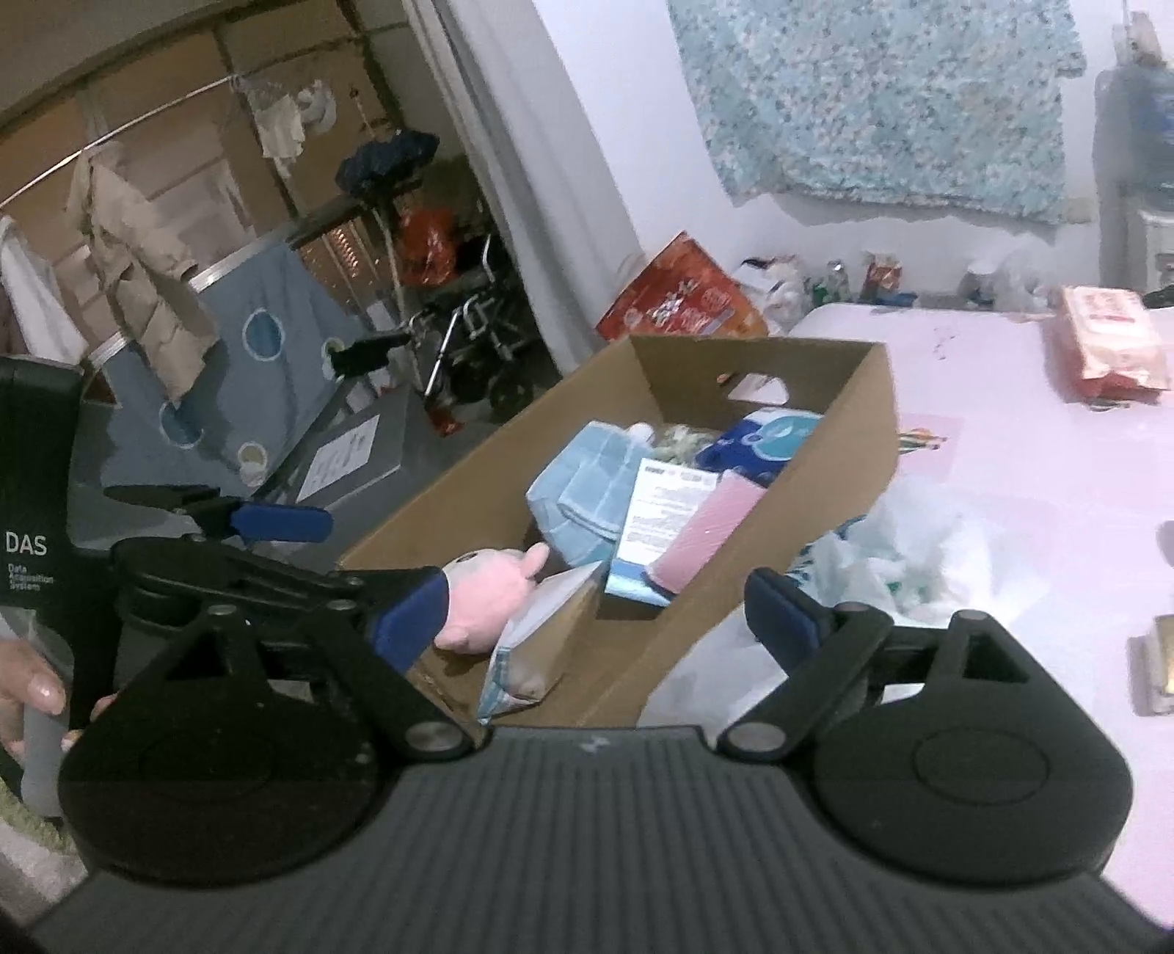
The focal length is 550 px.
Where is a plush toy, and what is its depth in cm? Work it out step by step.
Pixel: (491, 584)
Edges: (484, 653), (498, 551)
Size in the image = √((498 - 484)² + (653 - 551)²) = 103 px
Real size ≈ 8.7 cm
Depth = focal length · real size / size in the image = 550 · 8.7 / 103 = 46.5 cm
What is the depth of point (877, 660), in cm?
7.9
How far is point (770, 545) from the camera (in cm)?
32.2
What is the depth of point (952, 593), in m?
0.219
